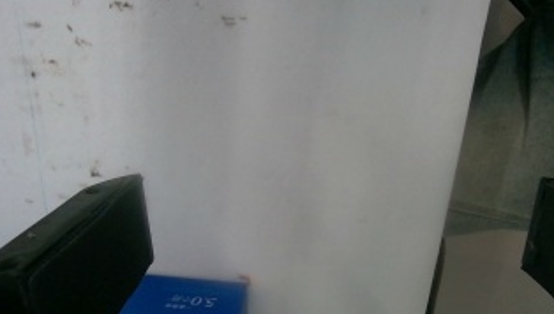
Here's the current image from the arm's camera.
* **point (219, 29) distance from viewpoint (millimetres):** 252
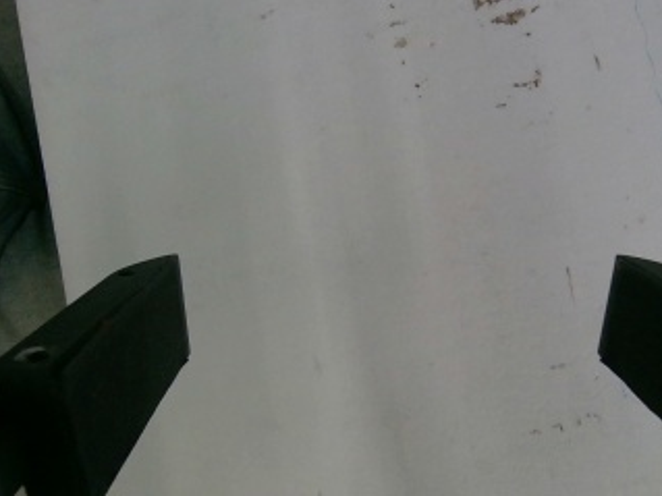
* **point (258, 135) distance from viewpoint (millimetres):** 220
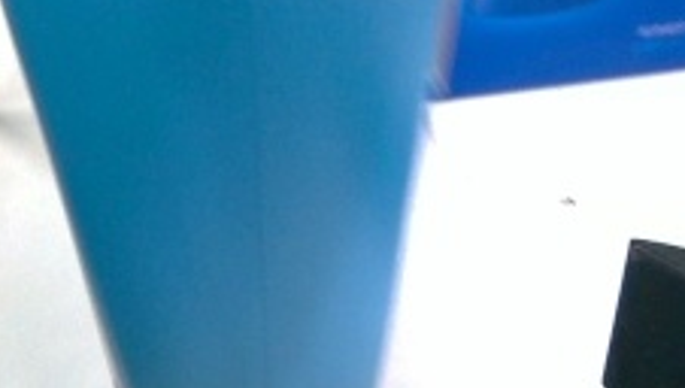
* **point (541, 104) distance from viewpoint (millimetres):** 355
